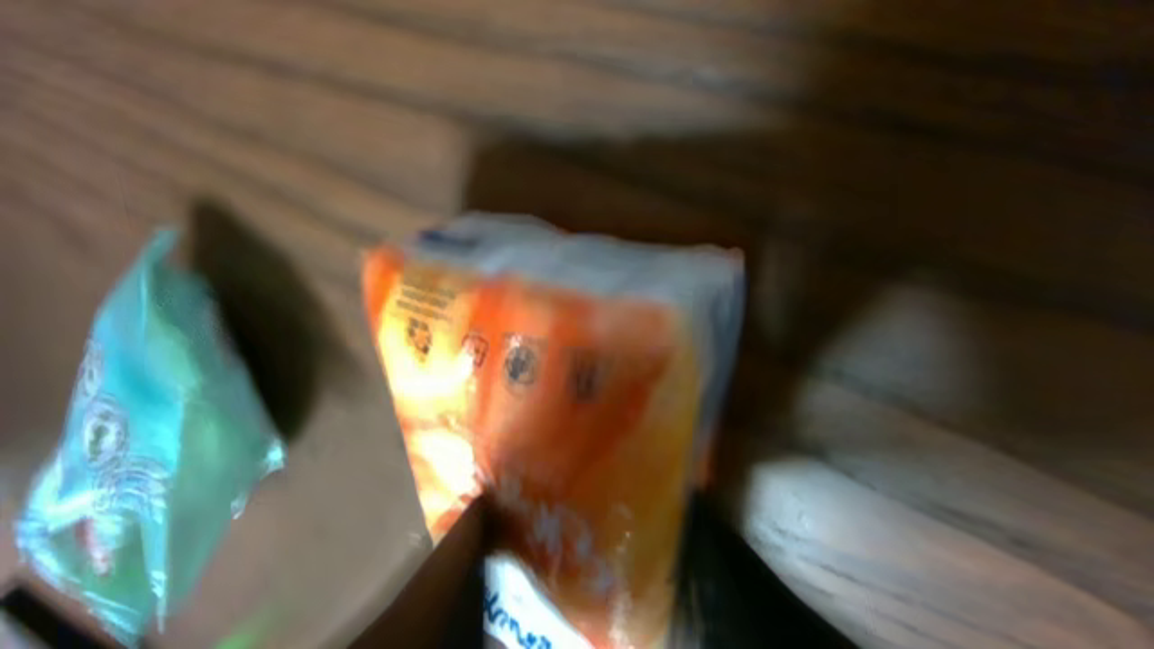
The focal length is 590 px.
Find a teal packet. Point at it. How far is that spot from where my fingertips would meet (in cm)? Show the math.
Where the fingertips would meet: at (570, 537), depth ≈ 9.5 cm
Teal packet: at (136, 453), depth ≈ 12.2 cm
Forward = object depth - fingertip depth = 12.2 - 9.5 = 2.7 cm
Right of the fingertips ≈ -9.1 cm
Down from the fingertips ≈ -0.7 cm
Straight-line distance = sqrt(forward^2 + right^2 + down^2) = sqrt(2.7^2 + (-9.1)^2 + (-0.7)^2) = 9.5 cm
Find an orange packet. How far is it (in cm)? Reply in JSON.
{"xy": [561, 433], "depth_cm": 7.1}
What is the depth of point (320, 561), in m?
0.195
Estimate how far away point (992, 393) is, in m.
0.075
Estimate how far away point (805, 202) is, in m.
0.075
